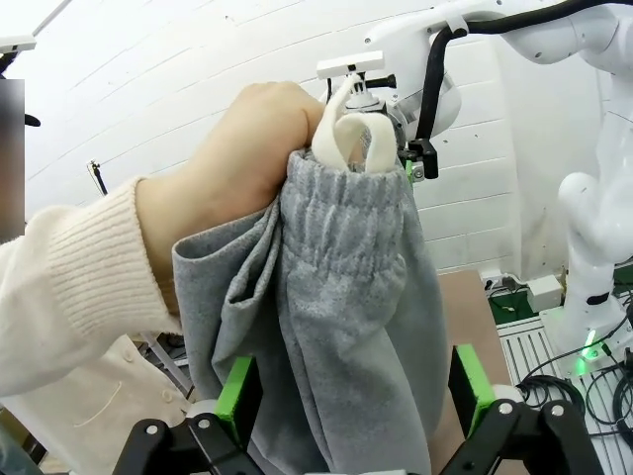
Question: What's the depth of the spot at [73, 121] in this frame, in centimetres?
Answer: About 190 centimetres

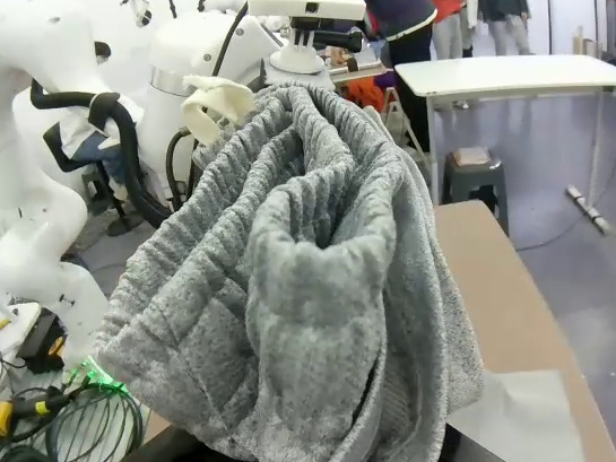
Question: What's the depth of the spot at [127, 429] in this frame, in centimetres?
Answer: About 66 centimetres

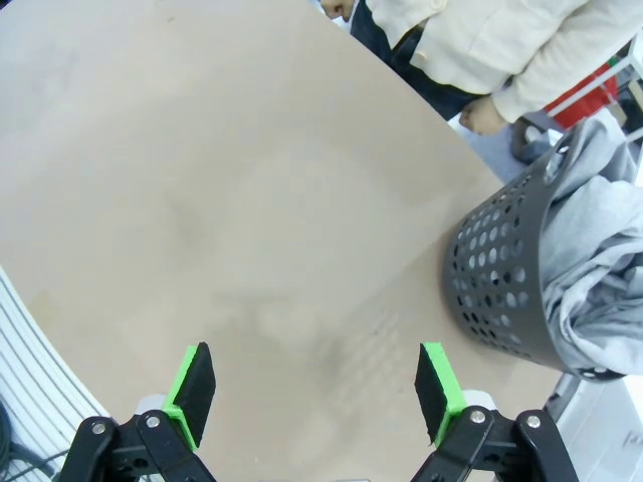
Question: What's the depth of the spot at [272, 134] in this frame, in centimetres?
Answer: About 43 centimetres

